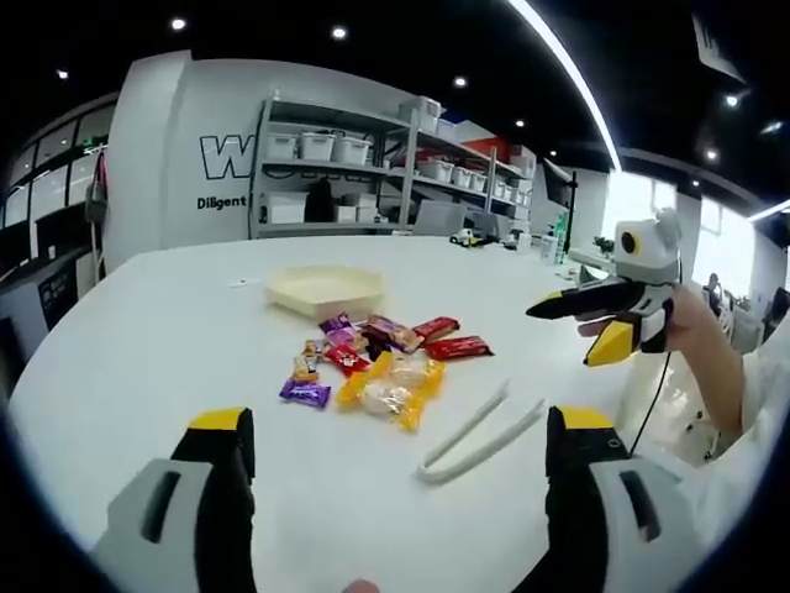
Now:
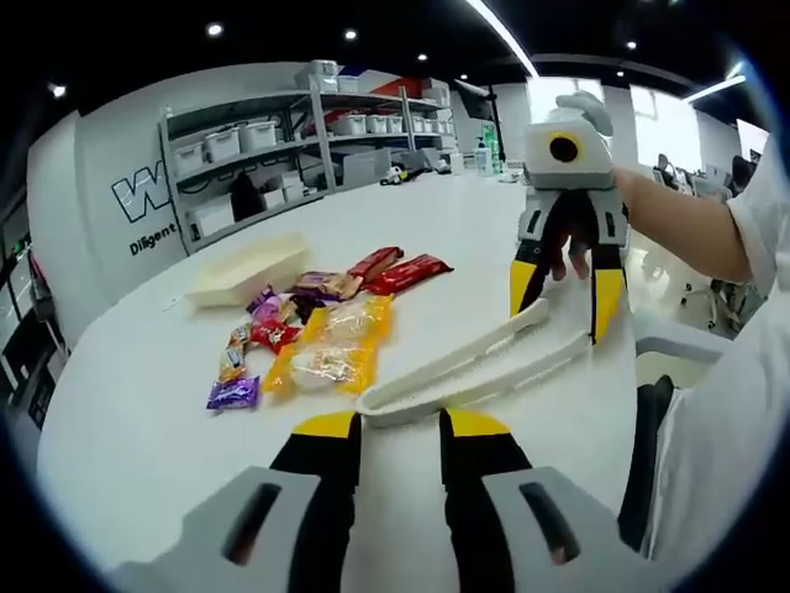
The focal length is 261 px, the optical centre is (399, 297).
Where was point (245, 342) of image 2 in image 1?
[319, 355]
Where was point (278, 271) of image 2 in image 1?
[356, 304]
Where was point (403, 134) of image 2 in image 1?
[482, 193]
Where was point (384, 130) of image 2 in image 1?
[466, 185]
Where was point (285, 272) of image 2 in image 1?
[361, 306]
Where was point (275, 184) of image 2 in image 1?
[352, 201]
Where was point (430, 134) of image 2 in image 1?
[507, 201]
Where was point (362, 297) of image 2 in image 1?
[421, 355]
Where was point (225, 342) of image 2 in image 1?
[300, 348]
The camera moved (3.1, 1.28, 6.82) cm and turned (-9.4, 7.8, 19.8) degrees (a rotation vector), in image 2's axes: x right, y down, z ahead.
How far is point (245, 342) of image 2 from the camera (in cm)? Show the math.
Same point in image 1: (319, 355)
Lens distortion: too large to triangulate
Depth ≈ 19.4 cm
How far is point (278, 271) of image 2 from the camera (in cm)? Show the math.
Same point in image 1: (356, 304)
Lens distortion: too large to triangulate
Depth ≈ 28.5 cm
